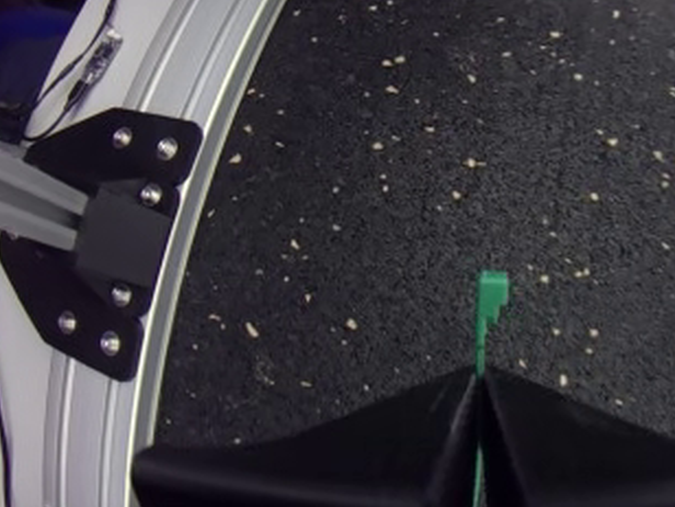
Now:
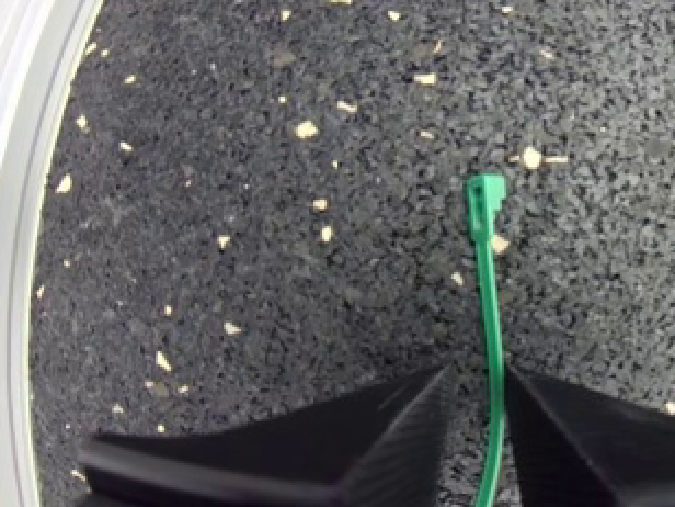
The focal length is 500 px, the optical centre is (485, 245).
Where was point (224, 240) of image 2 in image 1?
[336, 189]
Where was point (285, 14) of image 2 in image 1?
[366, 94]
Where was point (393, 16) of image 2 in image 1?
[418, 102]
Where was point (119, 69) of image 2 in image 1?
[272, 106]
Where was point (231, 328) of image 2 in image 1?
[336, 227]
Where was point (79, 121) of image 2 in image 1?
[245, 128]
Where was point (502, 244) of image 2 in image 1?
[459, 195]
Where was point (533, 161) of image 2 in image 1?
[472, 164]
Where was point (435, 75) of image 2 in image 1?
[434, 128]
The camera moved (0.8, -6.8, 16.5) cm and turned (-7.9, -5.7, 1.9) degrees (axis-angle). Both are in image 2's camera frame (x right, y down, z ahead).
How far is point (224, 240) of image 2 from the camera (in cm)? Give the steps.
In image 1: (336, 189)
Lens distortion: too large to triangulate
Depth by eye ≈ 11.8 cm
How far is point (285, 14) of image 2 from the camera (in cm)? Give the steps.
In image 1: (366, 94)
Lens distortion: too large to triangulate
Depth by eye ≈ 12.1 cm
